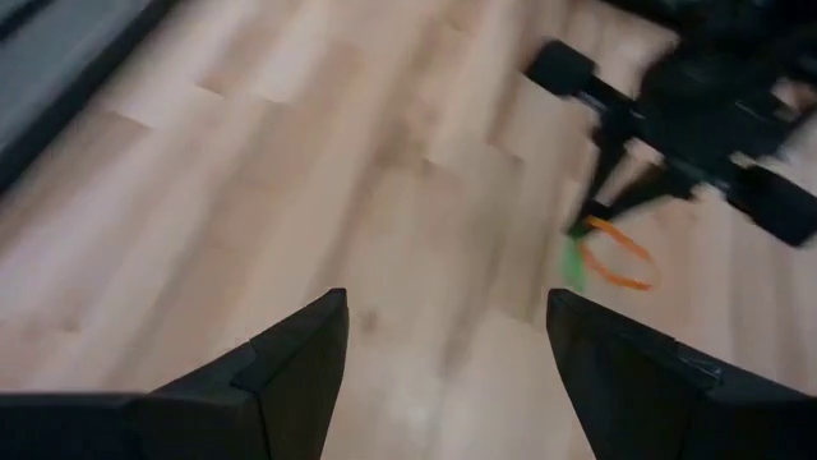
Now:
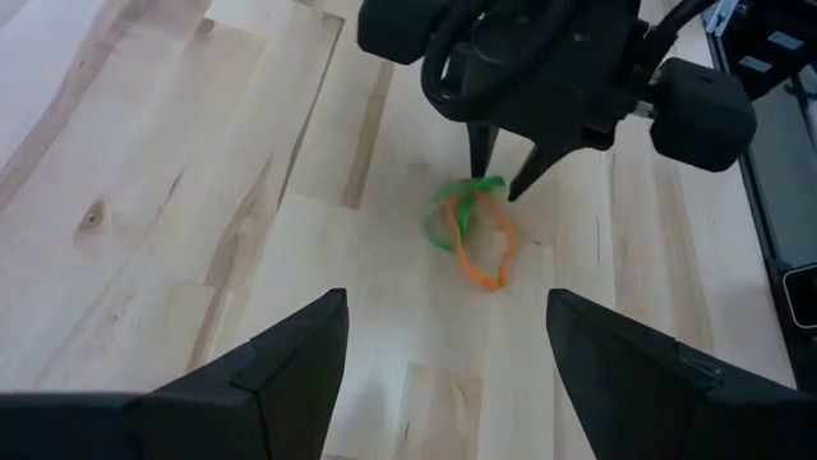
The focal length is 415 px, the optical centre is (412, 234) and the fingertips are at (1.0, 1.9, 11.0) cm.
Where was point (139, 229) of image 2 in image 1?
[397, 331]
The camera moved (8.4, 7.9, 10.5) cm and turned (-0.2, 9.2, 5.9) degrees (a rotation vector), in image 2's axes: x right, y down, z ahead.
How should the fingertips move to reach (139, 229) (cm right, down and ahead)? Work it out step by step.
In image 1: (397, 331)
Lens distortion: small
Without the rotation = (397, 331) rotated by (0.2, -9.2, -5.9) degrees = (340, 336)
Shift in x = 340 − 139 = 201 px
Pixels from centre = 340 − 412 = -72 px
Depth = (focal length × move right − pixels from centre × move ahead) ÷ shift = (415 × 8.4 − (-72) × 10.5) ÷ 201 = (3486 − (-756)) ÷ 201 = 4242 ÷ 201 = 21.1 cm
Right of the camera = (x − centre x) × depth ÷ focal length = (139 − 412) × 21.1 ÷ 415 = -13.9 cm
Down from the camera = (y − centre y) × depth ÷ focal length = (229 − 234) × 21.1 ÷ 415 = -0.3 cm
From the fingertips = (right, down, depth) − fingertips = (-13.9, -0.3, 21.1) − (1.0, 1.9, 11.0) = (-14.9, -2.2, 10.1) cm
If I closed now, would that point be between the fingertips? no
